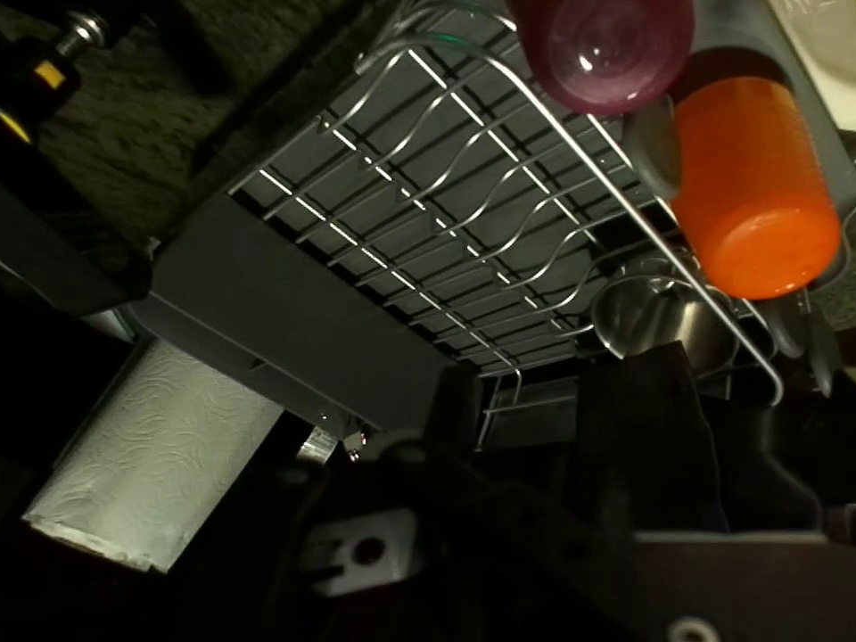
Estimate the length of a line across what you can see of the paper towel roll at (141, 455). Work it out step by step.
Real size ≈ 13.1 cm
Edges: (93, 420), (214, 509)
Size in pixels = sqrt((214 - 93)^2 + (509 - 420)^2) = 150 px
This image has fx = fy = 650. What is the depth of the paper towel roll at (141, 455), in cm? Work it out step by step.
Depth = focal length * real size / size in pixels = 650 * 13.1 / 150 = 56.8 cm
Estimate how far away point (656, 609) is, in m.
0.072
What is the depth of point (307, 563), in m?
0.094
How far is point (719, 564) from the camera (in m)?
0.091
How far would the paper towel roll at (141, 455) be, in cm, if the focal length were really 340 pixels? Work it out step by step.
Depth = focal length * real size / size in pixels = 340 * 13.1 / 150 = 29.7 cm
